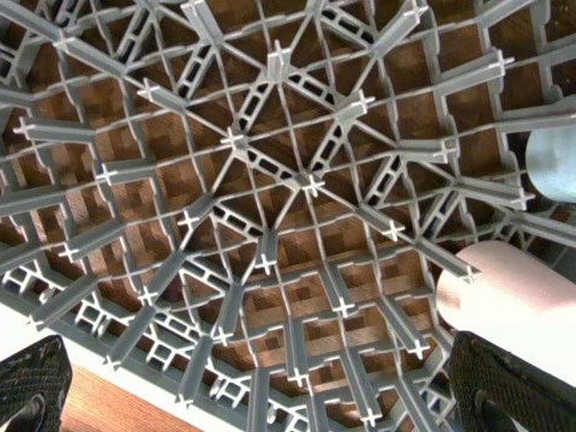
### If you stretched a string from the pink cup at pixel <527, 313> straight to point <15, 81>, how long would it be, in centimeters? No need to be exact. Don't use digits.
Thirty-eight centimetres.

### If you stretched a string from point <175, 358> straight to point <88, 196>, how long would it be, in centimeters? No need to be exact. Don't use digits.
Fifteen centimetres.

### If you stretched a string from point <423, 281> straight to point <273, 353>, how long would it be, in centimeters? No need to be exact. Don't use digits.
Fourteen centimetres.

